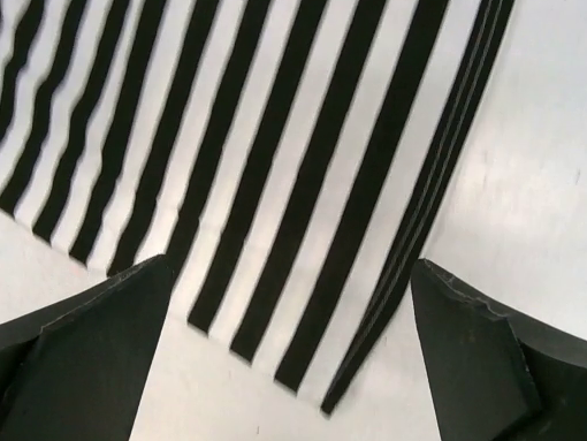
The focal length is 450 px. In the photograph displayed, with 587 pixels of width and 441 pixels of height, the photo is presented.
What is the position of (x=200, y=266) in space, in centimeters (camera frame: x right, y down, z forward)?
(-6.8, 3.4, 33.6)

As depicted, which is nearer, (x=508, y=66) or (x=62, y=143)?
(x=508, y=66)

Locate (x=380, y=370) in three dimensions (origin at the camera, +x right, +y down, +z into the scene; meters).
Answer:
(0.058, 0.100, 0.299)

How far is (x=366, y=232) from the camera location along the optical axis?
300mm

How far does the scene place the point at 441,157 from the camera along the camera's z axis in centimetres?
28.6

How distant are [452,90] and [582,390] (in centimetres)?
25.8

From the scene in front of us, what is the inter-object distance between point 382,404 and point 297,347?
6.9 centimetres

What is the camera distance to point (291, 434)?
0.32 m

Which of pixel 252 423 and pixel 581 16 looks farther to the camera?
pixel 252 423

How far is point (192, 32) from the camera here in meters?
0.34

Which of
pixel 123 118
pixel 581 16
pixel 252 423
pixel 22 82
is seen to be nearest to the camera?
pixel 581 16

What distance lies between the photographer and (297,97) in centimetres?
31.3

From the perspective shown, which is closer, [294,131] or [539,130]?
[539,130]

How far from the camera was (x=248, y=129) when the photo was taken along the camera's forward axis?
0.32m

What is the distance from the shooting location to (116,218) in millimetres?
357

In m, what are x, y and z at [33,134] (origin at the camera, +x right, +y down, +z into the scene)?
(-0.216, -0.072, 0.380)

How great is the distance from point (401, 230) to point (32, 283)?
306 mm

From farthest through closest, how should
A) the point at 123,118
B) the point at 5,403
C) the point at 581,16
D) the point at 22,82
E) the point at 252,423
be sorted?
the point at 22,82 > the point at 123,118 > the point at 252,423 > the point at 581,16 > the point at 5,403

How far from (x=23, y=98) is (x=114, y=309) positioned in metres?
0.35

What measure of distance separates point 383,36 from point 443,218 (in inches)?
4.97

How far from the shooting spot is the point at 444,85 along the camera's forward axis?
0.28 metres

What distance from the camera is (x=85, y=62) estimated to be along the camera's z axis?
1.197ft

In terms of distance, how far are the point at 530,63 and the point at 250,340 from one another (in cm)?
26.0
